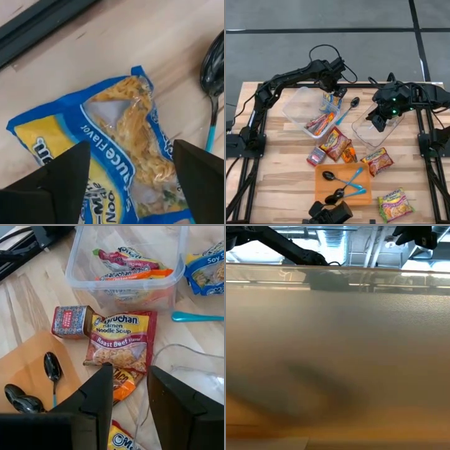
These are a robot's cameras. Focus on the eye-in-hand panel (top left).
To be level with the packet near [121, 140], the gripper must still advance 2.5 cm.
